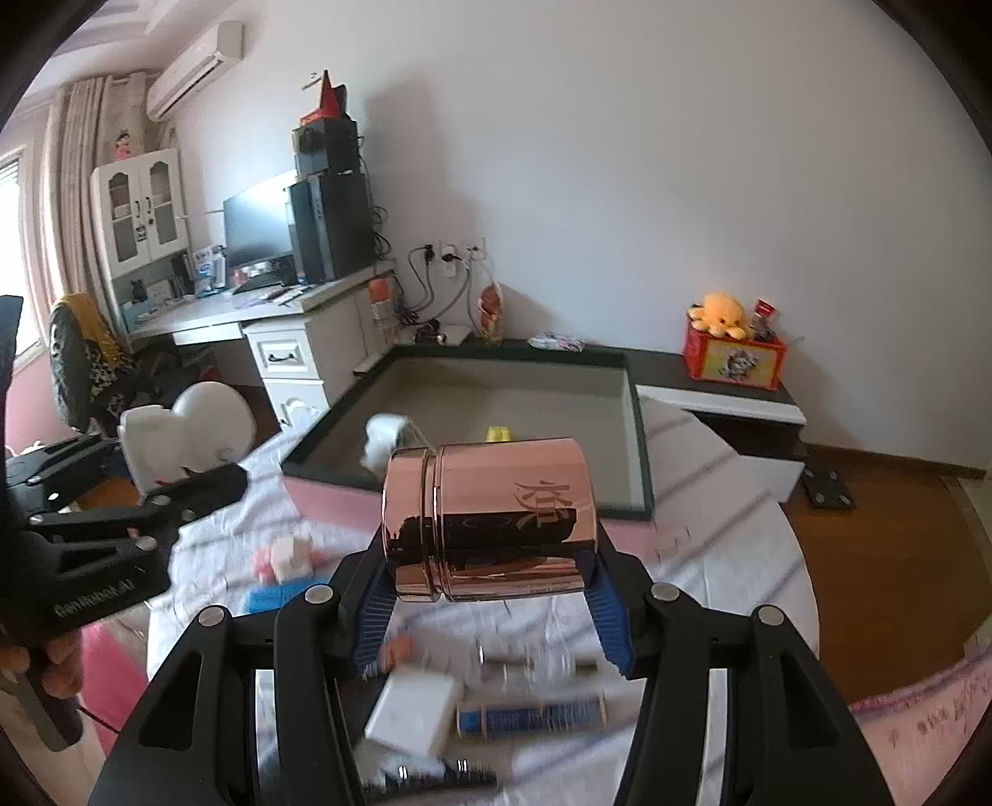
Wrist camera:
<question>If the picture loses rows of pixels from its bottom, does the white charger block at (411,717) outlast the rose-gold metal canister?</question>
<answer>No.</answer>
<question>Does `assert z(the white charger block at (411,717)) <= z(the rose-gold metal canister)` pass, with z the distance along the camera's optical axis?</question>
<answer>No.</answer>
